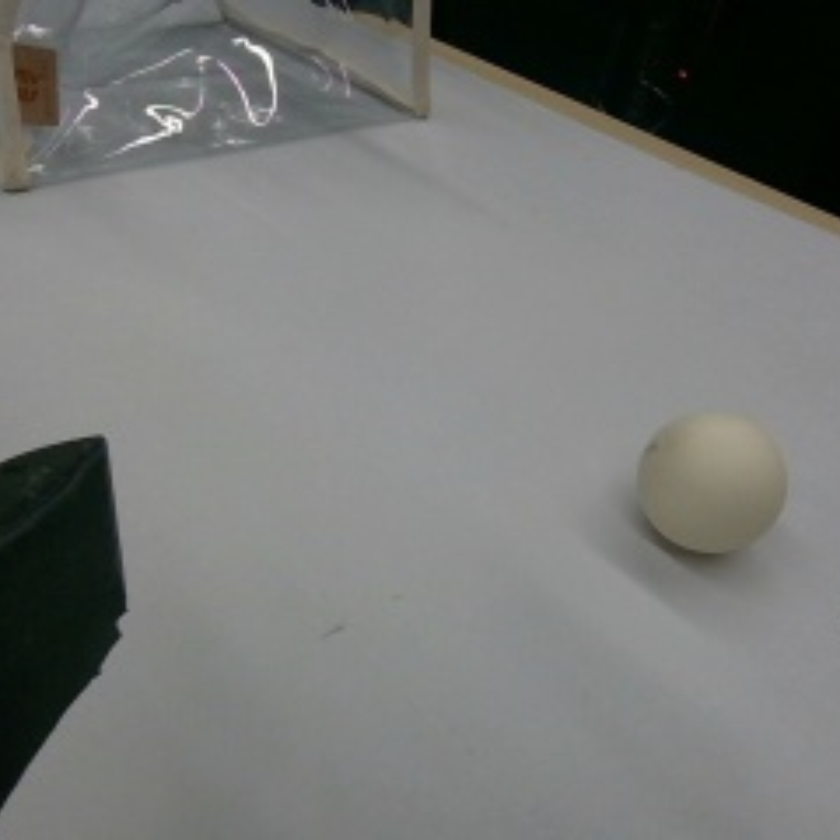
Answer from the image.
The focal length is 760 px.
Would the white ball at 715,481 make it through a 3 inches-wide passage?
Yes.
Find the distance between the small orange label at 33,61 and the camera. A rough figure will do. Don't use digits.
Twelve inches.
